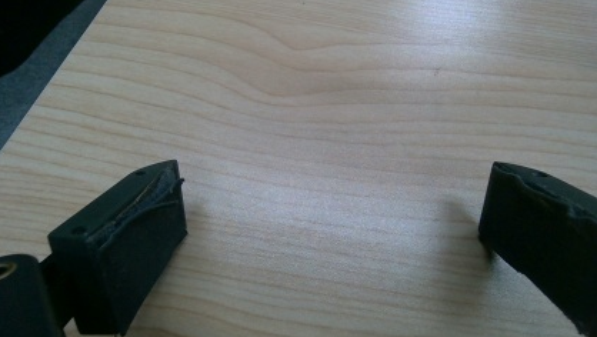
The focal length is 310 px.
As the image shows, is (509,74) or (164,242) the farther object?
(509,74)

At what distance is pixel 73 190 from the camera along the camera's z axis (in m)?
0.102

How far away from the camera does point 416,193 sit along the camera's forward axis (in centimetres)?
10.1

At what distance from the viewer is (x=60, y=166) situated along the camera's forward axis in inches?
4.17

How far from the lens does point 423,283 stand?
89mm

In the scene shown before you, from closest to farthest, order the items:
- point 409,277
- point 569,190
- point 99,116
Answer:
1. point 569,190
2. point 409,277
3. point 99,116

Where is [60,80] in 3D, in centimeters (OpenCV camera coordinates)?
(-9.4, -3.5, 12.1)

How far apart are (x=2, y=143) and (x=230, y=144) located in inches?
3.36

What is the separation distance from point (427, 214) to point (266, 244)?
5.1 cm

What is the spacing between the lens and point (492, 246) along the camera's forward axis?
0.087 metres

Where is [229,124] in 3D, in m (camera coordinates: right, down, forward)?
(-0.025, -0.016, 0.112)

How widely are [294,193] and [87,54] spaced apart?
0.105 meters

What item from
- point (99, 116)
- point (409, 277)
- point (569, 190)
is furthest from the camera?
point (99, 116)

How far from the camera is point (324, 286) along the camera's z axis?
0.089m

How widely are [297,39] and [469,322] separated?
116 millimetres

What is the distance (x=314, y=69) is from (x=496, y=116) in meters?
0.070

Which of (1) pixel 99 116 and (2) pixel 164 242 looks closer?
(2) pixel 164 242

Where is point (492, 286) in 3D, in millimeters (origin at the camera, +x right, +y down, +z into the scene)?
(56, 34, 88)

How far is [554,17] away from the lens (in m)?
0.134

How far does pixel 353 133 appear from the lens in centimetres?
11.0

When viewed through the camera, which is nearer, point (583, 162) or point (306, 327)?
point (306, 327)

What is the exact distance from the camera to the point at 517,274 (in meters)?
0.090

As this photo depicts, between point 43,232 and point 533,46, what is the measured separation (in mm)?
193
